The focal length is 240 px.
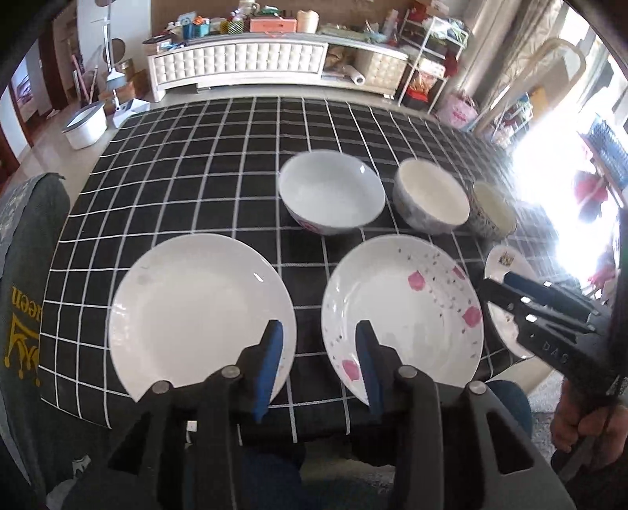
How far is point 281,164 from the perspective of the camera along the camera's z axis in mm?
326

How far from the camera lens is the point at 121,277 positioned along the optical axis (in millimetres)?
211

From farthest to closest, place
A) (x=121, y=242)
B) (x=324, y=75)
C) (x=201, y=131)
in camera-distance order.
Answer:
(x=324, y=75)
(x=201, y=131)
(x=121, y=242)

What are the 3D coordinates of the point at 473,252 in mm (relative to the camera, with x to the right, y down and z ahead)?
(243, -16, 318)

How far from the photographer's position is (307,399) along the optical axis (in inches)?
7.72

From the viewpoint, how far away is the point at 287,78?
49.21 inches

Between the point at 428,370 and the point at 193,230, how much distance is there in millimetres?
307

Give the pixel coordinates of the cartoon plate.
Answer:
[505, 268]

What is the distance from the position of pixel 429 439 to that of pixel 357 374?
0.549 ft

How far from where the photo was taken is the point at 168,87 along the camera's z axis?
1.058 metres

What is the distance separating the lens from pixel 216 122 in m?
0.357

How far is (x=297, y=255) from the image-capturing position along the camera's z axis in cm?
26.4

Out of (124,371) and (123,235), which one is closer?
(124,371)

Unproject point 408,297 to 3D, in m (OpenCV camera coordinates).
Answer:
(0.102, 0.039, 0.255)

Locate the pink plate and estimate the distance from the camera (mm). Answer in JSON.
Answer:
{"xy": [400, 310], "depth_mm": 248}

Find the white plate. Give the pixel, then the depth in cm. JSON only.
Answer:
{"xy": [196, 314], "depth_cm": 20.6}

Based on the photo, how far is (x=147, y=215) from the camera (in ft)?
0.827

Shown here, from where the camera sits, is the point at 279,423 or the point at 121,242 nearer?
the point at 279,423

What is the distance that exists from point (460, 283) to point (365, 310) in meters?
0.125

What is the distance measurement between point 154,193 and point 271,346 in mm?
303
